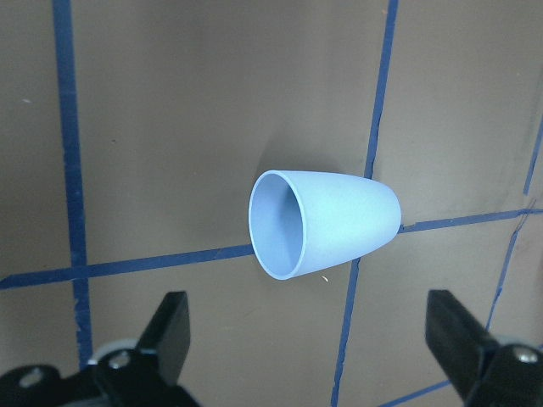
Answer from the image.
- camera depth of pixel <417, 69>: 35.1 cm
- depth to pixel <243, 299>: 34.4 cm
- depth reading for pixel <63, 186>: 25.6 cm
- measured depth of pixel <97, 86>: 24.9 cm
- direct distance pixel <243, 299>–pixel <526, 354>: 26.8 cm
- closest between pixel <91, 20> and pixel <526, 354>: pixel <526, 354>
